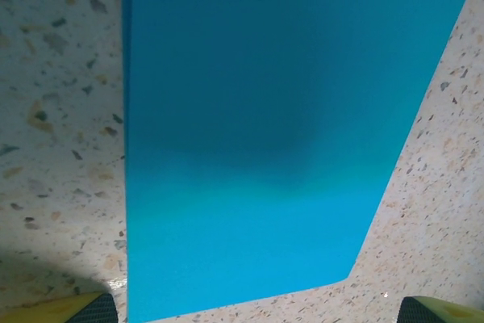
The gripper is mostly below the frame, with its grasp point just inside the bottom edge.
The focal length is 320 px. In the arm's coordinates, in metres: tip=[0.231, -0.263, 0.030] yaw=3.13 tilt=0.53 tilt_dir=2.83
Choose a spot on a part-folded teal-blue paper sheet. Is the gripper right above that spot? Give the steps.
Part-folded teal-blue paper sheet: at (272, 109)
Spot straight below the gripper: (228, 264)
Offset right in the picture ≈ 0.016 m
Offset up in the picture ≈ 0.052 m
Picture right, in the arm's axes = (cos(yaw), sin(yaw)) = (cos(3.13), sin(3.13)) = (-1.000, 0.012)
Picture up, in the arm's axes = (-sin(yaw), cos(yaw)) = (-0.012, -1.000)
Move = offset right × picture right + offset up × picture up = 0.016 × (-1.000, 0.012) + 0.052 × (-0.012, -1.000) = (-0.017, -0.052) m
Target = tip + move = (0.231, -0.263) + (-0.017, -0.052) = (0.214, -0.315) m
Distance to move = √((-0.017)² + (-0.052)²) = 0.055 m
Lined up (within 0.02 m)? 0.055 ≥ 0.02, so no
